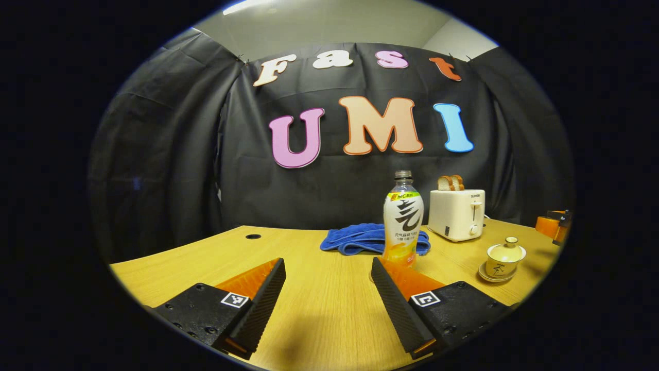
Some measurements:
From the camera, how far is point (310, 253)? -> ~415 millimeters
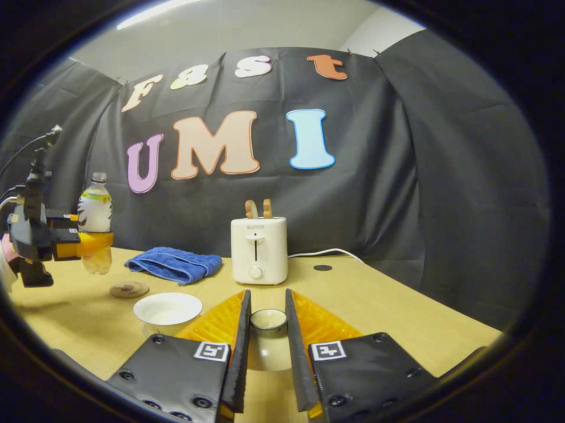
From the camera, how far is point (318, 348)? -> ~63 millimeters
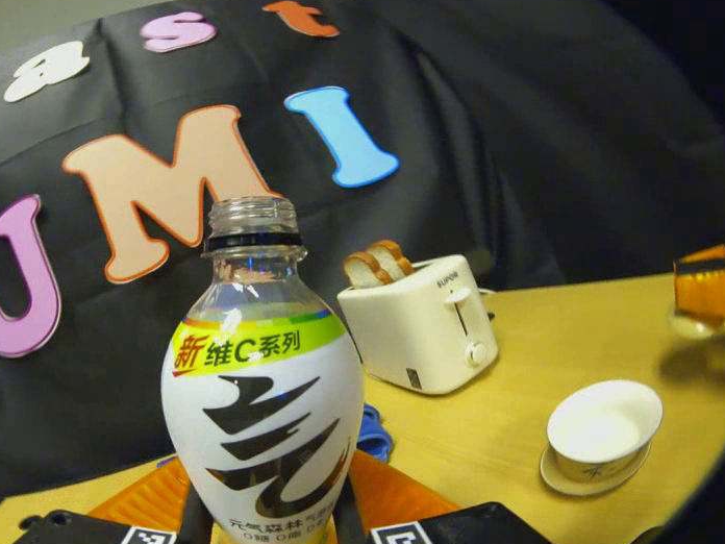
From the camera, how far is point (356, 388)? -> ~87 millimeters
